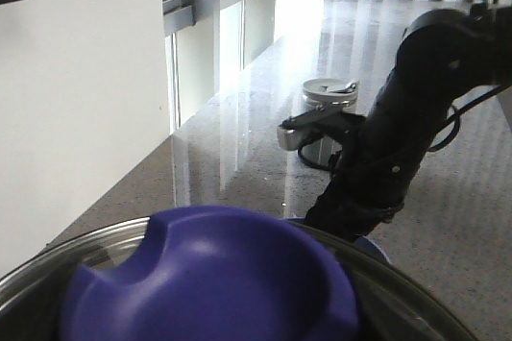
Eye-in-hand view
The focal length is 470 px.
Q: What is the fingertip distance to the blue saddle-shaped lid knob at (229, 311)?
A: About 2.6 cm
